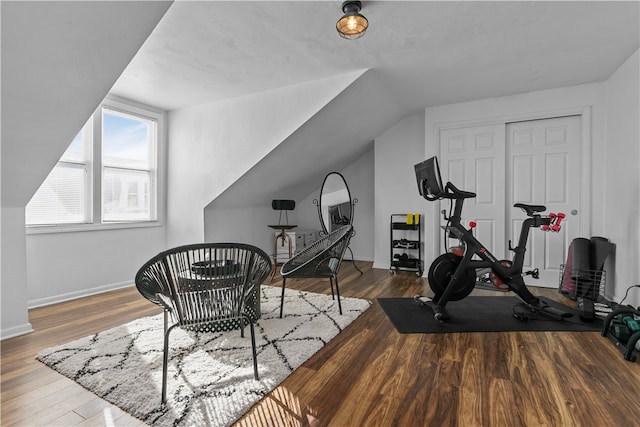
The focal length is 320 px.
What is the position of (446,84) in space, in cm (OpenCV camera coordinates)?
(144, -147, 361)

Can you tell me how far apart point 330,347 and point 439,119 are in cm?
352

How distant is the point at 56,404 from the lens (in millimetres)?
1583

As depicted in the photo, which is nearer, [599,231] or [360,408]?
[360,408]

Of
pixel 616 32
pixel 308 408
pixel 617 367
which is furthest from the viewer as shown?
pixel 616 32

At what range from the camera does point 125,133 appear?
4047 millimetres

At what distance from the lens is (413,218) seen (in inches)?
184

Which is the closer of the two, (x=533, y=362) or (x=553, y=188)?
(x=533, y=362)

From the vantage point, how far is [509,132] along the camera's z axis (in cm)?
409

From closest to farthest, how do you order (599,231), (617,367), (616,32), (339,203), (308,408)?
(308,408) → (617,367) → (616,32) → (599,231) → (339,203)

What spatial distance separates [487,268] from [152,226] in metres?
4.11

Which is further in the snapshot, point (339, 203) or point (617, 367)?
point (339, 203)

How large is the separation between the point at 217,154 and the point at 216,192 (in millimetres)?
504

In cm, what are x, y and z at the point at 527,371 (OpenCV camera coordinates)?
(124, 95, 190)

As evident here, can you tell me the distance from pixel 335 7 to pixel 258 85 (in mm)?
1615

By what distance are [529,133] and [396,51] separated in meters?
2.31

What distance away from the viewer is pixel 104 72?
2.07 meters

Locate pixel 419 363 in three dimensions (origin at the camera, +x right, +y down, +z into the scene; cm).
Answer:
(63, 95, 201)

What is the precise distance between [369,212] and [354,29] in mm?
3796

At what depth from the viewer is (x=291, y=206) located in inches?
205

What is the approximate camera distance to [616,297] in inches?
124

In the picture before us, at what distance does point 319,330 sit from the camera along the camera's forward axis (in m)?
2.46

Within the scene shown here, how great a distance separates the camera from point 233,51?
9.02ft
